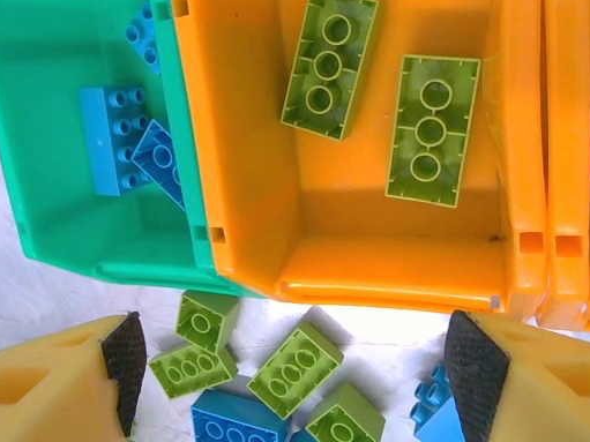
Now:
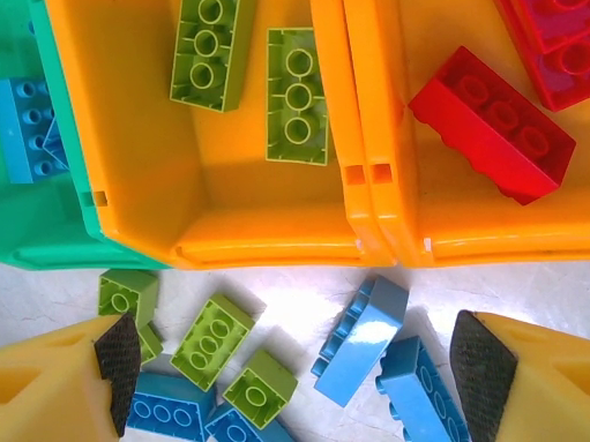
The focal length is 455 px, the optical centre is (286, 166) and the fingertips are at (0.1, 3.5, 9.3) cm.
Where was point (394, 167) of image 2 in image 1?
[586, 241]
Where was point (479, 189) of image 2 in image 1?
out of view
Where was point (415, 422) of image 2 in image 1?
out of view
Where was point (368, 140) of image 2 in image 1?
[555, 207]
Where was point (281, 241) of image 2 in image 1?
[402, 287]
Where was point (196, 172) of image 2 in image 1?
[297, 198]
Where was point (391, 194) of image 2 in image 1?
[578, 269]
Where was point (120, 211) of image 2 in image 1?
[236, 249]
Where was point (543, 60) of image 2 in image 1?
out of view
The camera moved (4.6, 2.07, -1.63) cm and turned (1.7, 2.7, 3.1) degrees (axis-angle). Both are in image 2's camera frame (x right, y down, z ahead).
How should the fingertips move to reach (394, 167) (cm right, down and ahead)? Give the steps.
Match in image 1: (586, 241)
Lens distortion: small
Without the rotation = (586, 241) rotated by (-1.7, -2.7, -3.1) degrees = (561, 237)
Parallax in x = 561 - 394 = 167 px
Pixels from centre = 561 - 286 = 275 px
Depth = (focal length * move right - pixels from centre * move ahead) / parallax = (455 * 4.6 - 275 * (-1.63)) / 167 = (2093 - (-448.25)) / 167 = 2541.25 / 167 = 15.2 cm
Right of the camera = (x - centre x) * depth / focal length = (394 - 286) * 15.2 / 455 = 3.6 cm
Down from the camera = (y - centre y) * depth / focal length = (167 - 166) * 15.2 / 455 = 0.0 cm
Offset = (right, down, depth) - fingertips = (3.6, 0.0, 15.2) - (0.1, 3.5, 9.3) = (3.5, -3.5, 5.9) cm
Between the fingers? no
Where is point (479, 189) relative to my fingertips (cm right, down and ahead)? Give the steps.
Match in image 1: out of view, so can't triangulate
Estimated depth ~ 21.2 cm
Right of the camera = (x - centre x) * depth / focal length = (479 - 286) * 21.2 / 455 = 9.0 cm
Down from the camera = (y - centre y) * depth / focal length = (189 - 166) * 21.2 / 455 = 1.1 cm
Offset = (right, down, depth) - fingertips = (9.0, 1.1, 21.2) - (0.1, 3.5, 9.3) = (8.9, -2.4, 11.9) cm
Between the fingers? no
